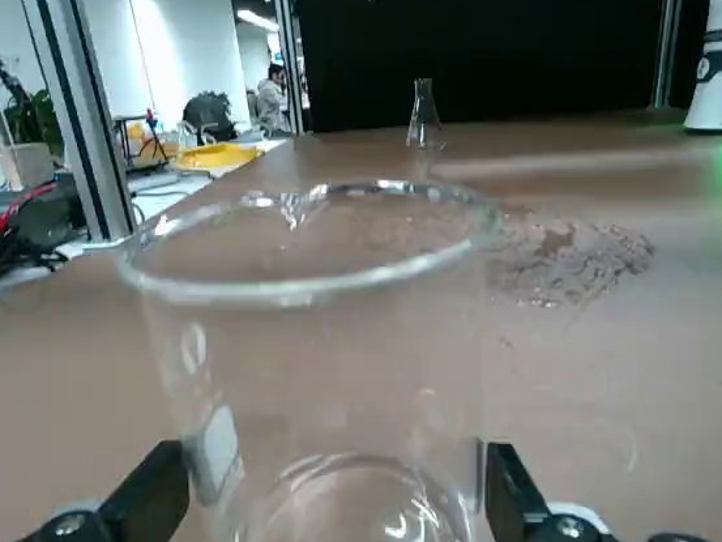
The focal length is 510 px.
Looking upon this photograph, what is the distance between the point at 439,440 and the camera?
147mm

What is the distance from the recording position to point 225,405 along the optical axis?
0.131m

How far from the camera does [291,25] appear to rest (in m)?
1.613

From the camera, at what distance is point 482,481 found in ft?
0.536

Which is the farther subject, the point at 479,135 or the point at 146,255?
the point at 479,135

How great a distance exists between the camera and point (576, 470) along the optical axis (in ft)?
0.651

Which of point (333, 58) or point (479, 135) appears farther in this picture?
point (333, 58)

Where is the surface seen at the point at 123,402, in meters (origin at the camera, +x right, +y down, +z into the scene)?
(-0.130, 0.072, 0.275)

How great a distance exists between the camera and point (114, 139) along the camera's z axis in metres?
0.560

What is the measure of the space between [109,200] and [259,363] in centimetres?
51.3

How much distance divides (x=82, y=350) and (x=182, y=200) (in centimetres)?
51.3

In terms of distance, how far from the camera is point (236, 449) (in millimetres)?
136

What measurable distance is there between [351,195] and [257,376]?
93 mm

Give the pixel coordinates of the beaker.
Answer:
[353, 414]

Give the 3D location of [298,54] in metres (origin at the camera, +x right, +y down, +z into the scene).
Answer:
(-0.201, -0.696, 1.641)

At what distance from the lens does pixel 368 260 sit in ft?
0.605

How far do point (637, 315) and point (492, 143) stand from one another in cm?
86.1

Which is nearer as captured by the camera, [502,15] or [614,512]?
[614,512]
